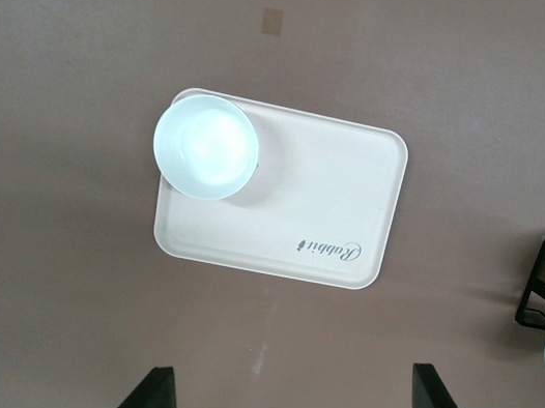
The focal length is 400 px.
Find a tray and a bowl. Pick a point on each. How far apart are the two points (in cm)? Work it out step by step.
Tray: at (328, 206), depth: about 53.9 cm
Bowl: at (206, 147), depth: about 49.8 cm
Difference in the image plane: about 16.9 cm
Depth difference = 53.9 - 49.8 = 4.1 cm
Total distance = sqrt(difference in the image plane^2 + depth difference^2) = sqrt(16.9^2 + 4.1^2) = 17.4 cm
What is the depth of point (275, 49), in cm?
49.3
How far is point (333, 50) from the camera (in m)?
0.496
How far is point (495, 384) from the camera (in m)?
0.614
